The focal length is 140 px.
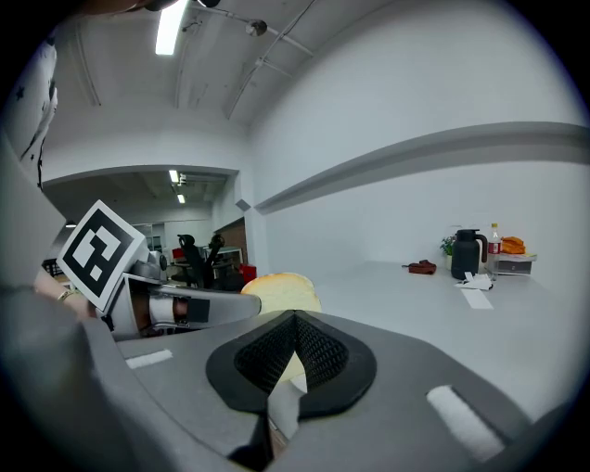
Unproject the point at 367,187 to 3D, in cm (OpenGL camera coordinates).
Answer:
(50.9, 33.9, -88.8)

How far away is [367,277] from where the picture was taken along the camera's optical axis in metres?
0.616

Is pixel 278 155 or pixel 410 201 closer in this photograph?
pixel 410 201

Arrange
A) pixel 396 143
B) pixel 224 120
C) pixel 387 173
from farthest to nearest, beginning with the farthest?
1. pixel 224 120
2. pixel 387 173
3. pixel 396 143

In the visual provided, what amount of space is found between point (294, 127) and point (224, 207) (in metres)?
3.166

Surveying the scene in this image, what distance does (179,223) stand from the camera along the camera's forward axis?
4.303 metres

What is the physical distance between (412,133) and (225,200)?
3.865 metres

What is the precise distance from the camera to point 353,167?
0.930 m

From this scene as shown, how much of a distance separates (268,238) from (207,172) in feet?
4.608

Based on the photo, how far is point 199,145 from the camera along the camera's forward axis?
1585 millimetres

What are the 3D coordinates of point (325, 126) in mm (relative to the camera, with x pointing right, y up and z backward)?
(237, 869, -934)

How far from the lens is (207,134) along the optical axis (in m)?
1.630

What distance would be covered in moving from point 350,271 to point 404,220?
0.466 m

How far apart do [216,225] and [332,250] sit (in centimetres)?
470.7

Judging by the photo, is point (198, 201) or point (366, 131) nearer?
point (366, 131)

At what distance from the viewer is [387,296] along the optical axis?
1.358ft

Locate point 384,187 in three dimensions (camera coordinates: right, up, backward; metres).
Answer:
(0.585, 0.317, -0.798)

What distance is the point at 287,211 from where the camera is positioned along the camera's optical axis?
1640 mm

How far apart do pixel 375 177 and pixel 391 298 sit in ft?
2.578

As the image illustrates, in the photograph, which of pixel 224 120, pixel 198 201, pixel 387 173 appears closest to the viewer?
pixel 387 173

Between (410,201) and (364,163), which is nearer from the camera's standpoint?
(410,201)

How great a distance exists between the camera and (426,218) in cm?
62.3

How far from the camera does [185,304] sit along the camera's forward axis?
8.9 cm
